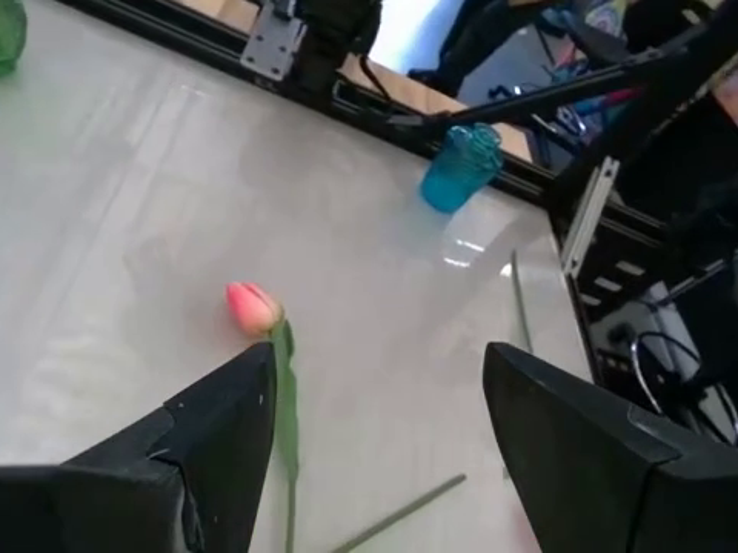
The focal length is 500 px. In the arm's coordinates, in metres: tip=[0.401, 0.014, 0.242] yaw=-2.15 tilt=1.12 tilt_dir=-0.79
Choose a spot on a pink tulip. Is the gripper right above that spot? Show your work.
Pink tulip: at (249, 307)
Where the gripper would land: below the picture
Gap right in the picture: about 0.009 m
Gap up in the picture: about 0.169 m
Picture right, in the arm's axes = (cos(yaw), sin(yaw)) = (cos(-2.15), sin(-2.15)) = (-0.547, -0.837)
Picture up, in the arm's axes = (-sin(yaw), cos(yaw)) = (0.837, -0.547)
Move = gap right * picture right + gap up * picture up = 0.009 * (-0.547, -0.837) + 0.169 * (0.837, -0.547) = (0.137, -0.100) m
New position = tip + move = (0.401, 0.014) + (0.137, -0.100) = (0.538, -0.086) m
Length of the move = sqrt(0.137^2 + (-0.100)^2) = 0.170 m
Lined up (within 0.02 m)? 0.170 >= 0.02, so no
